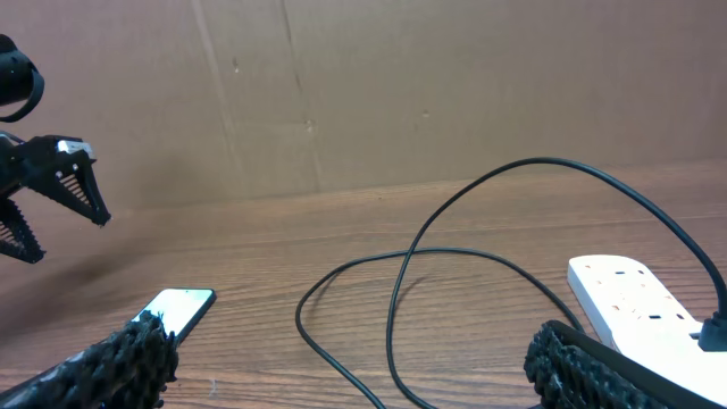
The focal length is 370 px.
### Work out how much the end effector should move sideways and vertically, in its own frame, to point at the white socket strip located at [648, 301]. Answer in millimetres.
right: 230 and down: 122

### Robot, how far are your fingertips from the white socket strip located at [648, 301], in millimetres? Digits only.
308

